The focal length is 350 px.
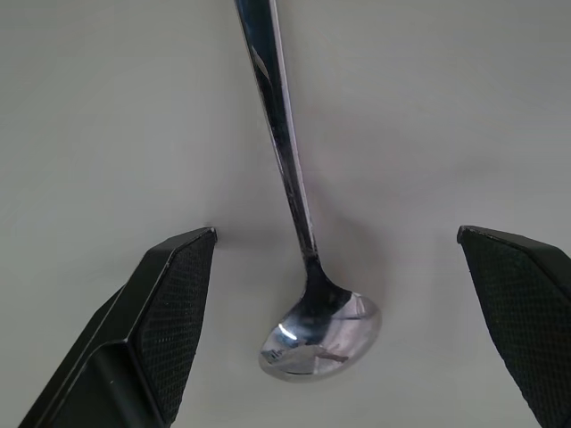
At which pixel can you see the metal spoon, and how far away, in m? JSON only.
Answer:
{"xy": [320, 325], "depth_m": 0.118}

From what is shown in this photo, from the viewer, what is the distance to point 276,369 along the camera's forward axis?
11.7 centimetres

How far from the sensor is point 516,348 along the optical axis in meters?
0.076

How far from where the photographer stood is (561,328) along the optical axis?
0.207 feet

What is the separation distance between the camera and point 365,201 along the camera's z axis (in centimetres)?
11.0

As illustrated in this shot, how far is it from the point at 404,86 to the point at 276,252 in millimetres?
62

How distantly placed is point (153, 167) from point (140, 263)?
32 millimetres

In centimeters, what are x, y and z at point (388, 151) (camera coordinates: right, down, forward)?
(3.3, -1.9, 10.7)

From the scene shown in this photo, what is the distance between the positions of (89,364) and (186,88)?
0.064m

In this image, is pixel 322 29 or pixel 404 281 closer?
pixel 322 29

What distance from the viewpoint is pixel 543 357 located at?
67 millimetres

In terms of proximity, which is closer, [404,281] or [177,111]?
[177,111]

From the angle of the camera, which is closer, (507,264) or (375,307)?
(507,264)

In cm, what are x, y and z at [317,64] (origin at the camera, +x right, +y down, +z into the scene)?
(0.9, -3.9, 9.1)

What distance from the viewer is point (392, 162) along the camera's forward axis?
0.109 meters

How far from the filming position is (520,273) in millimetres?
75

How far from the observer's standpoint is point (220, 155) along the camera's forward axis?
3.74 inches

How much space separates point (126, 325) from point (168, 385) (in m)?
0.017
